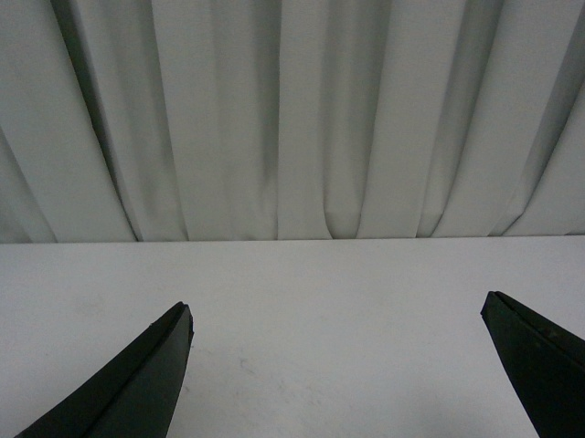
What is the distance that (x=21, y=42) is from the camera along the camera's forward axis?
419 millimetres

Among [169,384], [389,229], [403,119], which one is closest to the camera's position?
[169,384]

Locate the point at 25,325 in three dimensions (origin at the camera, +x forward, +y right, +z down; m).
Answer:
(0.457, -0.339, 0.130)

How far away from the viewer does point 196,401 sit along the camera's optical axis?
1.190 feet

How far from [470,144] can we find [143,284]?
50.3cm

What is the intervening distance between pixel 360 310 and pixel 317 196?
18.1 cm

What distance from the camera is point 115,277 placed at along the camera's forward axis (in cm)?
53.1

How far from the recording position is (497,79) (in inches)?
17.74

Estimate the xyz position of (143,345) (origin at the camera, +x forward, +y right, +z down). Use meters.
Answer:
(0.079, -0.033, 0.027)

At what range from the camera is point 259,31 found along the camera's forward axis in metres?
0.429

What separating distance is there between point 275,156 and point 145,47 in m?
0.212

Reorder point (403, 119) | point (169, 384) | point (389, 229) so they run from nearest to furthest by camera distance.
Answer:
point (169, 384) → point (403, 119) → point (389, 229)

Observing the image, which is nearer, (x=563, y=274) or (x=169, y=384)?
(x=169, y=384)

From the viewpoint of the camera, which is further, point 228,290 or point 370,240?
point 370,240

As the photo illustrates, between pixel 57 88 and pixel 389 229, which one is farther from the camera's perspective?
pixel 389 229

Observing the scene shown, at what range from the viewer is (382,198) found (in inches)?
21.86

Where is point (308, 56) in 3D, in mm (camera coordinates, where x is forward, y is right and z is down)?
(433, 19, -200)

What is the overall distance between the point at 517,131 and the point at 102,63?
54.2 cm

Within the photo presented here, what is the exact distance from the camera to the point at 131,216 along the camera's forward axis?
58.9 cm

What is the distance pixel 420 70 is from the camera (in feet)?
1.453

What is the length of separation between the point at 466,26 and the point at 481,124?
4.89 inches

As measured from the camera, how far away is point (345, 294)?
50.3cm

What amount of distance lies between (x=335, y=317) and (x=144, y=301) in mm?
256
